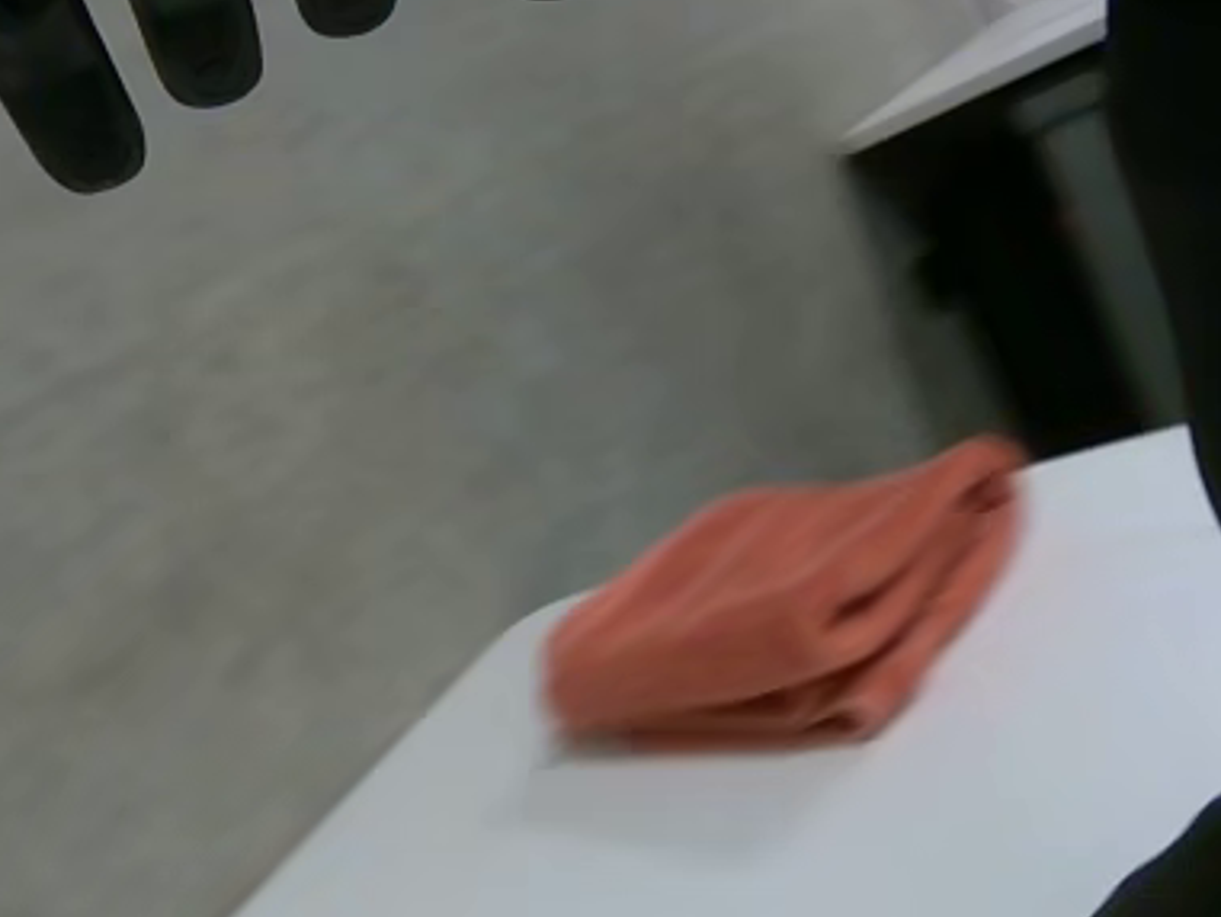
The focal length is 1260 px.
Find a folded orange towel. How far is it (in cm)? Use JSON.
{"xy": [789, 620], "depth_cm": 52.2}
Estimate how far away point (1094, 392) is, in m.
1.805
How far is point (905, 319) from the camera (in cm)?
173.2
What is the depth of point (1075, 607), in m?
0.552
